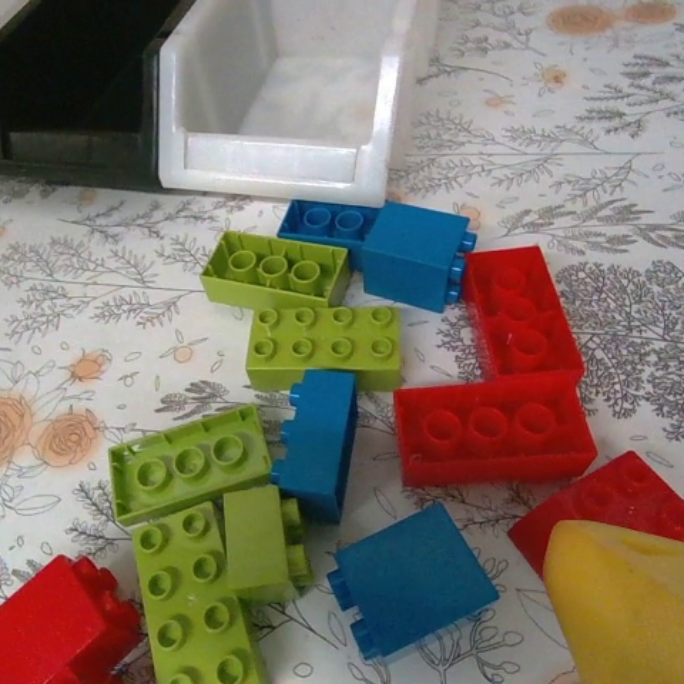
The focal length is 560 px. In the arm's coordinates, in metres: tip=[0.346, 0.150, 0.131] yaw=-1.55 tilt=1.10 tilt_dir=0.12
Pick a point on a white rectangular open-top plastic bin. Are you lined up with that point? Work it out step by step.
White rectangular open-top plastic bin: at (285, 93)
Spot straight below the gripper: (333, 655)
Gap right in the picture ≈ -0.002 m
Gap up in the picture ≈ 0.330 m
Picture right, in the arm's axes = (cos(yaw), sin(yaw)) = (cos(-1.55), sin(-1.55)) = (0.021, -1.000)
Picture up, in the arm's axes = (-sin(yaw), cos(yaw)) = (1.000, 0.021)
Move = gap right × picture right + gap up × picture up = -0.002 × (0.021, -1.000) + 0.330 × (1.000, 0.021) = (0.330, 0.009) m
New position = tip + move = (0.346, 0.150) + (0.330, 0.009) = (0.676, 0.159) m
Length of the move = √(0.330² + 0.009²) = 0.330 m
Lined up (within 0.02 m)? 0.330 ≥ 0.02, so no
